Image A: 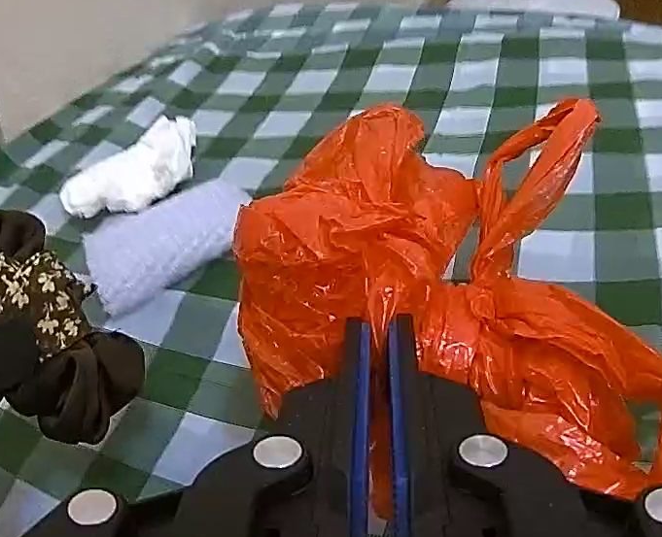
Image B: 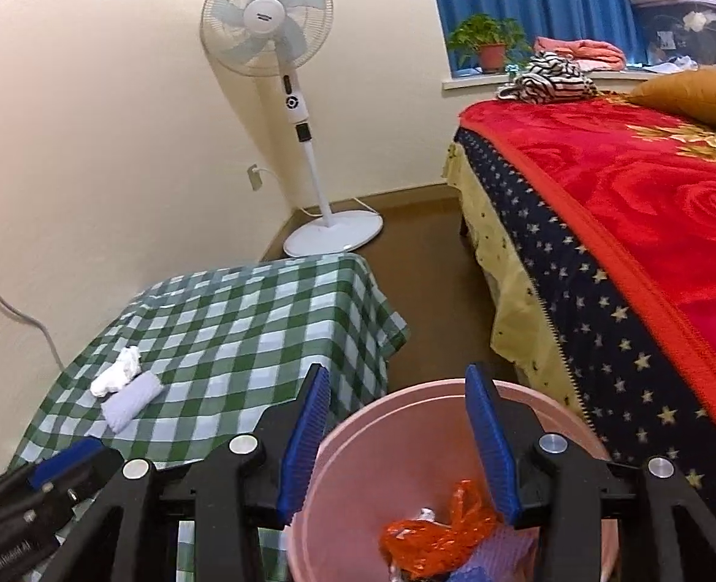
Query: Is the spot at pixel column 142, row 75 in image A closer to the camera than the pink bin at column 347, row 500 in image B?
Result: No.
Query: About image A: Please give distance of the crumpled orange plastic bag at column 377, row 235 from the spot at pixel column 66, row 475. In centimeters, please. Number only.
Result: 17.2
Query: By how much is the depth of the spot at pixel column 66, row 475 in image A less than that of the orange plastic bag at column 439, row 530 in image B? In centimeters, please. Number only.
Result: 12.5
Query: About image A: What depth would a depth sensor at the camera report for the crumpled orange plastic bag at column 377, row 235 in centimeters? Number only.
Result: 13.6
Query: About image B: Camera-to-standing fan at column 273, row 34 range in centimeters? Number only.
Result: 97.9
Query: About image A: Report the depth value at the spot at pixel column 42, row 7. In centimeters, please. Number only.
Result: 42.2
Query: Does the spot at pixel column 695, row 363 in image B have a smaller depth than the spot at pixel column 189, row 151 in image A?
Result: Yes.
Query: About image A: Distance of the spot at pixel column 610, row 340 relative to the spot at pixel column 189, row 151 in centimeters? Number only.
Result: 28.9
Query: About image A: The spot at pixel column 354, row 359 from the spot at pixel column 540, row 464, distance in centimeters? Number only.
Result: 4.2
